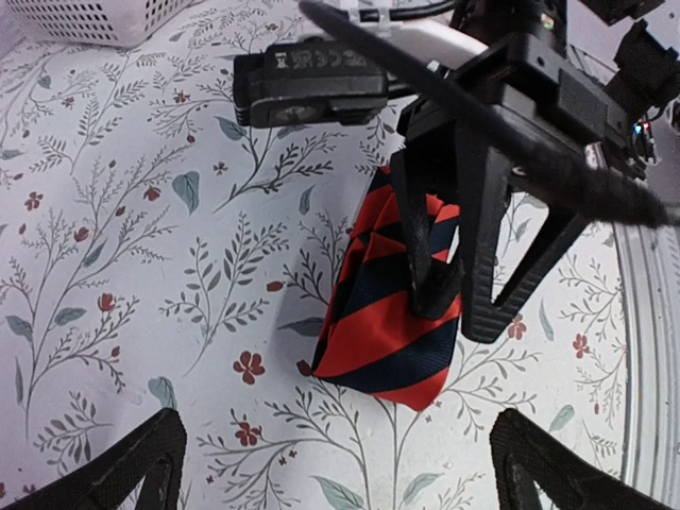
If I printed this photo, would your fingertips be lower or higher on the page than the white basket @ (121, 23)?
Lower.
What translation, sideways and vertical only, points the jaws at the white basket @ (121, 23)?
Left 19.5 centimetres, up 16.7 centimetres.
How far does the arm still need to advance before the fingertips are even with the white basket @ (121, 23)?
24.3 centimetres.
